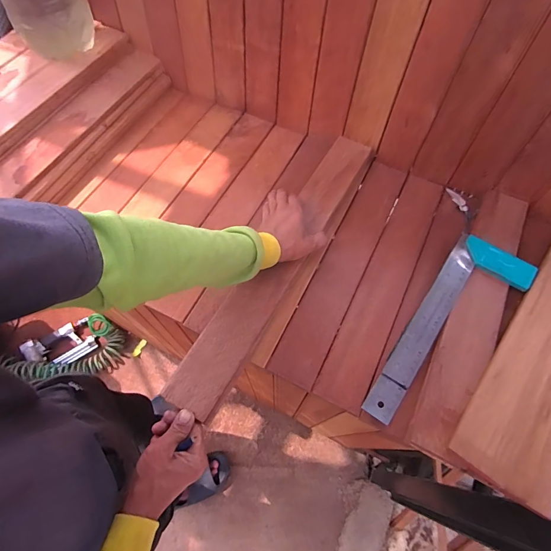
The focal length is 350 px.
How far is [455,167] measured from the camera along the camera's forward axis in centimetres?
57.9

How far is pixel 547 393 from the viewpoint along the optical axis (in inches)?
16.84

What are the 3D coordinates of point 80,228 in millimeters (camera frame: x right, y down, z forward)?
(-149, -36, 268)

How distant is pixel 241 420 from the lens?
1218 mm

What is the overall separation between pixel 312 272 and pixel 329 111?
29.9cm

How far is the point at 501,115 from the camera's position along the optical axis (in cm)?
49.6

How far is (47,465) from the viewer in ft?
0.89

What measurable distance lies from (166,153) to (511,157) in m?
0.57

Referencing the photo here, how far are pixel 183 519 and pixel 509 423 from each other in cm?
104.8

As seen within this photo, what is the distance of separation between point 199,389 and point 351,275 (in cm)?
27.0

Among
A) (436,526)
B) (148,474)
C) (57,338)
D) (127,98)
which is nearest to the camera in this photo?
(148,474)

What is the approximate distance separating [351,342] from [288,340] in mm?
87

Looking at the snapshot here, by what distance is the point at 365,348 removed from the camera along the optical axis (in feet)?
1.57

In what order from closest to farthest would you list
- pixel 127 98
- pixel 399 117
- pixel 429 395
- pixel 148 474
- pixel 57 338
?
pixel 148 474, pixel 429 395, pixel 399 117, pixel 127 98, pixel 57 338

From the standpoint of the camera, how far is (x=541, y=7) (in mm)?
398

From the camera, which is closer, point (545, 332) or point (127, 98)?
point (545, 332)

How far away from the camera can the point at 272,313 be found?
0.48 meters

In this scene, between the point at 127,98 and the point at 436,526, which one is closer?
the point at 127,98

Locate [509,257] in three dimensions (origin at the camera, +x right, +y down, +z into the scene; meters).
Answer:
(0.335, -0.026, 0.504)

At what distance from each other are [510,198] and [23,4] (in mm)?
829

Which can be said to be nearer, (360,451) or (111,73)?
(111,73)

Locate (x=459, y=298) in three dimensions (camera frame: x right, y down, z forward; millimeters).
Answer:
(257, 32, 490)

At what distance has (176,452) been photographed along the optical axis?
0.39m
